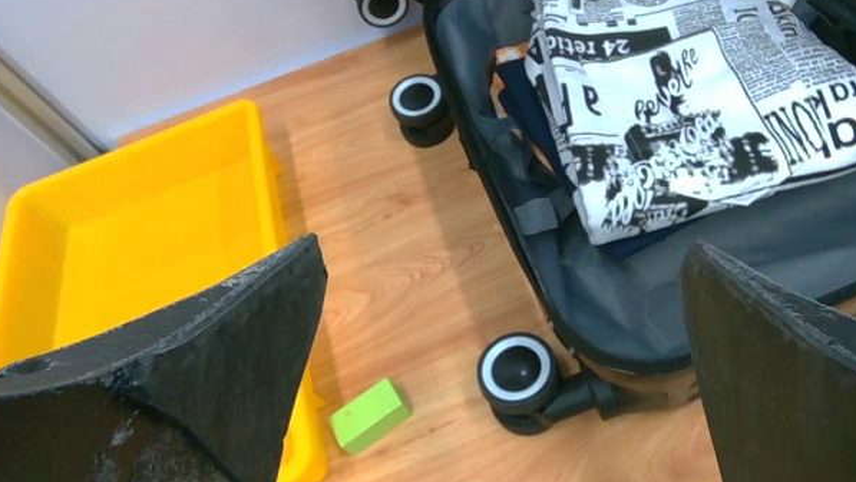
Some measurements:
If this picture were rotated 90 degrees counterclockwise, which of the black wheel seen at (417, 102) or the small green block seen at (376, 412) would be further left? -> The black wheel
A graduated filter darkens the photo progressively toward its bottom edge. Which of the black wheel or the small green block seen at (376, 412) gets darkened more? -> The small green block
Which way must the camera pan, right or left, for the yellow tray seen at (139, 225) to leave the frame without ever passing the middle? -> Right
